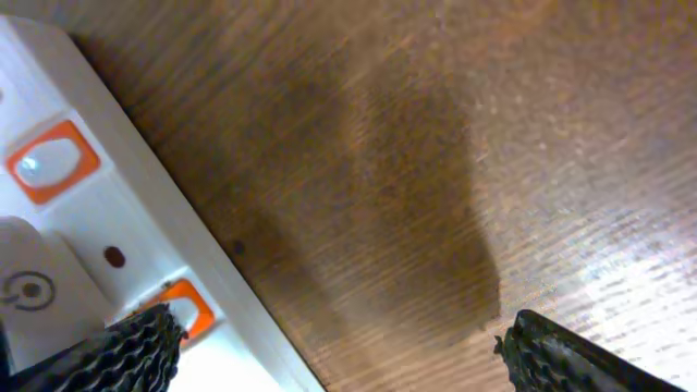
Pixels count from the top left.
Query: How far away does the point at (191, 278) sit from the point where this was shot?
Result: From where the picture was taken, the point at (191, 278) is about 101 millimetres away.
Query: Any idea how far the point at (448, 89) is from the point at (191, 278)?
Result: The Euclidean distance from the point at (448, 89) to the point at (191, 278) measures 89 millimetres.
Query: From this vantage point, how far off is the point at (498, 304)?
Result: The distance between the lens and the point at (498, 304) is 105 millimetres.
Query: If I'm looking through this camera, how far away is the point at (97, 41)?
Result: In camera coordinates, the point at (97, 41) has a depth of 114 millimetres.
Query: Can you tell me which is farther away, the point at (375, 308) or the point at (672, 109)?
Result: From the camera's viewpoint, the farther of the point at (375, 308) and the point at (672, 109) is the point at (375, 308).
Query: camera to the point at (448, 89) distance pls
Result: The z-distance from the camera to the point at (448, 89) is 95 millimetres.
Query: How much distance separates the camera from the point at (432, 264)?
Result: The point at (432, 264) is at a depth of 106 millimetres.
